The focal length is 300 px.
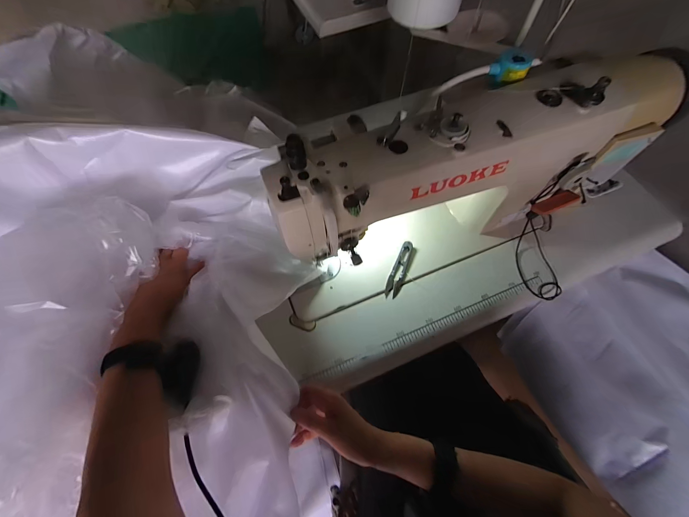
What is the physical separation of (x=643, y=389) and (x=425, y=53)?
1.219m

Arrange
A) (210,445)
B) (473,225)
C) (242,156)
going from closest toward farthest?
(210,445)
(242,156)
(473,225)

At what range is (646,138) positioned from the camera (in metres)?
0.425

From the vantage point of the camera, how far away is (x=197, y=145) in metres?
0.461

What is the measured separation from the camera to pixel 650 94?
43.9cm

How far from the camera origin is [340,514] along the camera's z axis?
0.567 metres

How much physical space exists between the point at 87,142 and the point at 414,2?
2.211ft

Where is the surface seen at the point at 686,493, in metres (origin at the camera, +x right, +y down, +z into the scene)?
(0.602, 0.414, 0.520)

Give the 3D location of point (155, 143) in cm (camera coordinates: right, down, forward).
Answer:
(-28.1, -17.2, 43.9)

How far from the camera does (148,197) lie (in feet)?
1.555

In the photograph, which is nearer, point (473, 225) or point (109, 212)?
point (109, 212)

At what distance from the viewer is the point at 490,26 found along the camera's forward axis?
64.4cm

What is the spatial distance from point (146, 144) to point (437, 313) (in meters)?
0.509

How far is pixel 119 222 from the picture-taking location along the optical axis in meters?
0.391

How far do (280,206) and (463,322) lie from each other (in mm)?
337

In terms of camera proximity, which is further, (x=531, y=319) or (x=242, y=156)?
(x=531, y=319)

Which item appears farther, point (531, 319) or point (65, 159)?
point (531, 319)

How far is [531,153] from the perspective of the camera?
1.510 feet

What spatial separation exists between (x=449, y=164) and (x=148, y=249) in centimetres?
41.1

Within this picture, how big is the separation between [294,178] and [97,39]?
4.322ft

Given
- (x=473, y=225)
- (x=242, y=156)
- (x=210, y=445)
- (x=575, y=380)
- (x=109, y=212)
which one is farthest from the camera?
(x=575, y=380)

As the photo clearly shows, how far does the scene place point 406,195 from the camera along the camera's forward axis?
33.6 cm

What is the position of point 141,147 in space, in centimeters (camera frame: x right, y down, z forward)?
(-30.0, -16.3, 43.6)
